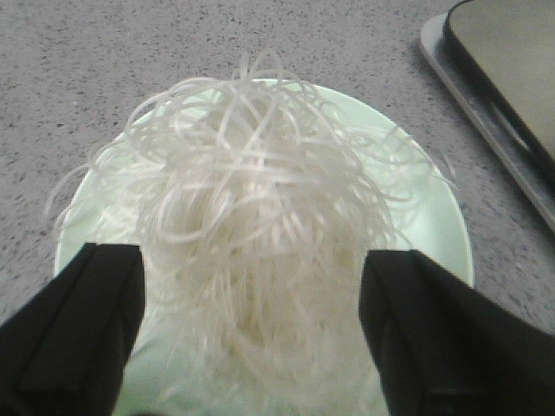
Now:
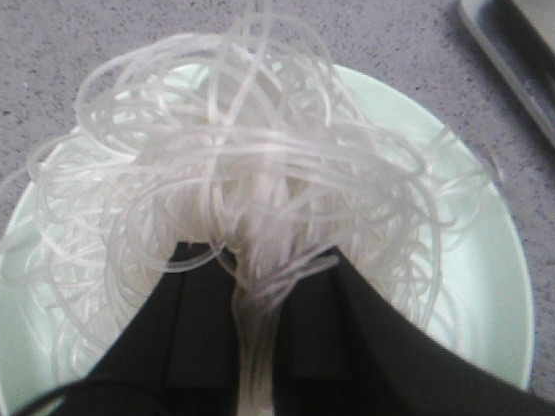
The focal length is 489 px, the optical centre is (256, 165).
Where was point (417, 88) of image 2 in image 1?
[388, 105]
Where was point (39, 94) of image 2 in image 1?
[86, 110]
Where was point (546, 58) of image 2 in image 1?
[483, 80]
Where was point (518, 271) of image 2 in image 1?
[459, 240]
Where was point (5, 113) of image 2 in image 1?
[59, 125]
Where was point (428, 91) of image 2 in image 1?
[397, 107]
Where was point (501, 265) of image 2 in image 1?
[447, 236]
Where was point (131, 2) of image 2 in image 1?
[158, 38]
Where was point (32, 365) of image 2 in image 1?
hidden
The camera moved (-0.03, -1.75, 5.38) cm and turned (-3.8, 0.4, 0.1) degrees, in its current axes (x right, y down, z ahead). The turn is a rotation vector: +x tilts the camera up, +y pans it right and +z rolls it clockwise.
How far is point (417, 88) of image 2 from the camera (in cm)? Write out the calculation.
Match in image 1: (388, 105)
Lens distortion: small
Without the rotation = (388, 105) rotated by (3.8, -0.4, -0.1) degrees = (386, 72)
Shift in x = 386 − 417 = -31 px
Pixels from centre = 386 − 256 = 130 px
Depth = (focal length × move right − pixels from centre × move ahead) / shift = (489 × (-0.03) − 130 × 5.38) / (-31) = (-14.67 − 699.4) / (-31) = -714.07 / (-31) = 23.0 cm
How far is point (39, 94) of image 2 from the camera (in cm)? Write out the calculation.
Match in image 1: (86, 110)
Lens distortion: small
Without the rotation = (86, 110) rotated by (3.8, -0.4, -0.1) degrees = (80, 77)
Shift in x = 80 − 39 = 41 px
Pixels from centre = 80 − 256 = -176 px
Depth = (focal length × move right − pixels from centre × move ahead) / shift = (489 × (-0.03) − (-176) × 5.38) / 41 = (-14.67 − (-946.88)) / 41 = 932.21 / 41 = 22.7 cm
